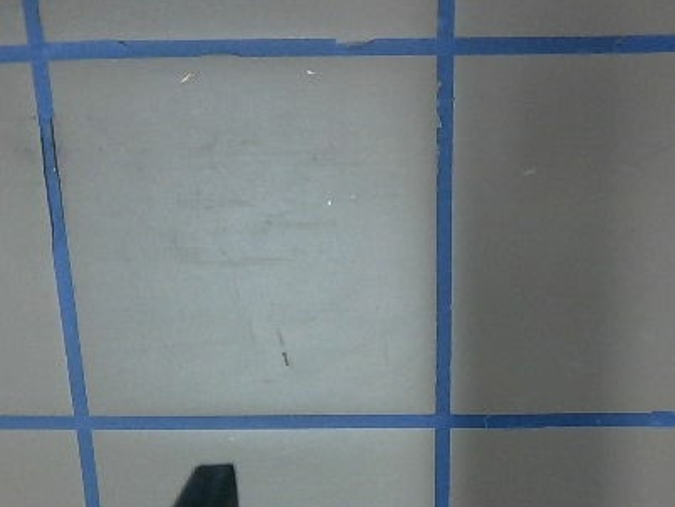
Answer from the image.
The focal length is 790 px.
Depth estimate for the surface at (66, 177), please. approx. 49.9 centimetres
Depth estimate for the surface at (444, 192), please. approx. 47.6 centimetres
Depth estimate for the surface at (452, 314), please. approx. 49.3 centimetres
Depth estimate for the surface at (588, 323), please. approx. 48.5 centimetres
Depth estimate for the surface at (459, 370), please. approx. 50.1 centimetres
Depth estimate for the surface at (603, 141), please. approx. 45.9 centimetres
I need the actual distance from the surface at (603, 141) to the surface at (444, 192), not the on-screen one. approx. 10.0 centimetres
